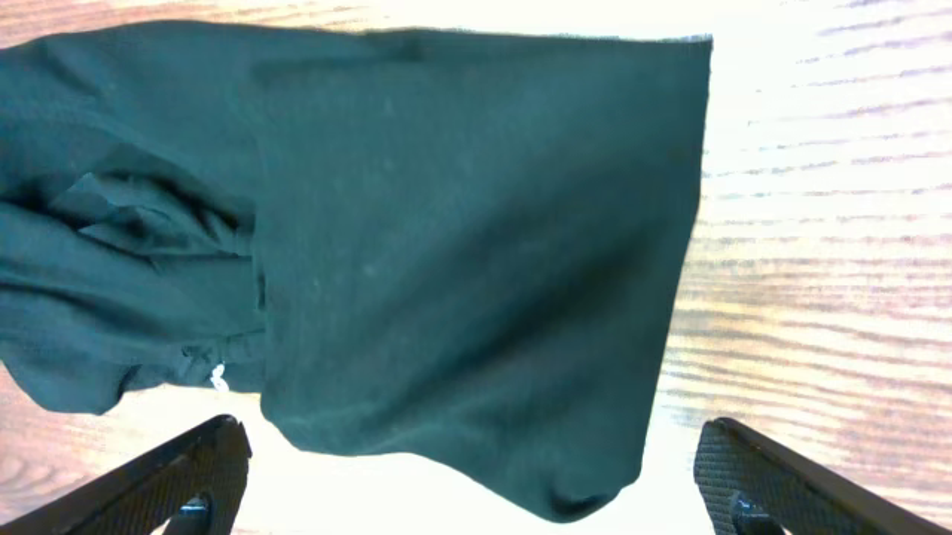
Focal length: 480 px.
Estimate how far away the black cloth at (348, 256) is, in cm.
24.4
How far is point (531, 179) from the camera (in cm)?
20.3
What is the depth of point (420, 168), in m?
0.213
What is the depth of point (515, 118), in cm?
19.8
